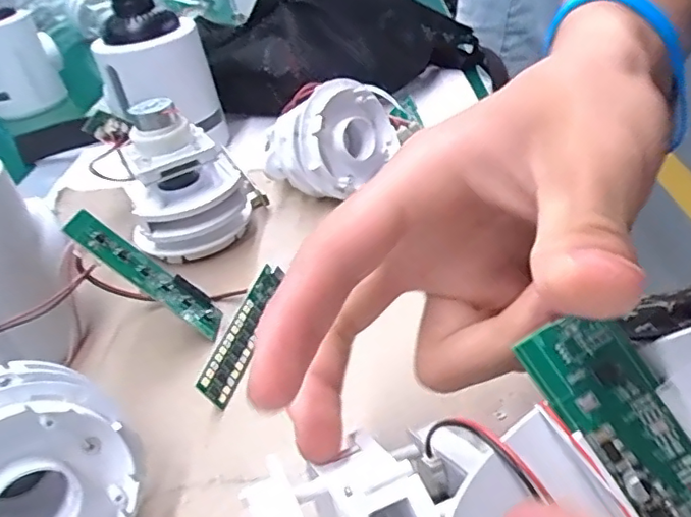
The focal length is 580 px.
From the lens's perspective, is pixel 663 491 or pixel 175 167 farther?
pixel 175 167

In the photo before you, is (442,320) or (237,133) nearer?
(442,320)

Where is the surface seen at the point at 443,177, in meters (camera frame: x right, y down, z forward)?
(0.025, -0.021, 0.148)

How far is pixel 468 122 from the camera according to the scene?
0.154 meters

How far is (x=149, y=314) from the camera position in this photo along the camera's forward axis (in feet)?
0.975

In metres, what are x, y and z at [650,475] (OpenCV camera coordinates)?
(0.065, 0.047, 0.124)

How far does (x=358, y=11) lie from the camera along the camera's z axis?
0.477 m

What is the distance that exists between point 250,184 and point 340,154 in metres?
0.068

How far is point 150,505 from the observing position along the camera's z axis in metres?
0.209

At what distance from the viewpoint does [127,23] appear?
15.41 inches

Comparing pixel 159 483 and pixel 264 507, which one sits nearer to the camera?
pixel 264 507

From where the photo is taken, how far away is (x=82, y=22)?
83.5 centimetres

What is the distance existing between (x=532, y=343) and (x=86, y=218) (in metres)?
0.206

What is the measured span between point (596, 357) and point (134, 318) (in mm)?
237

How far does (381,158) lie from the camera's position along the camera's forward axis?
1.208ft

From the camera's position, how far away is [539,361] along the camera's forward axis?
0.416 feet

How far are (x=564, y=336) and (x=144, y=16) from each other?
0.372 meters

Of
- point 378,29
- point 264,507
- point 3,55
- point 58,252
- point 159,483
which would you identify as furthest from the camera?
point 3,55

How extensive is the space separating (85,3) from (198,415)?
74.1 centimetres

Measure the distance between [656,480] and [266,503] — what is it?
0.093m

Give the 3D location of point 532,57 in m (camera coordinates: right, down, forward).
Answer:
(0.286, -0.308, 0.886)

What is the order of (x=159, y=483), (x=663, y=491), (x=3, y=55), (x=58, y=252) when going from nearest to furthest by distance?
1. (x=663, y=491)
2. (x=159, y=483)
3. (x=58, y=252)
4. (x=3, y=55)

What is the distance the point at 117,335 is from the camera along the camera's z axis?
0.946 ft
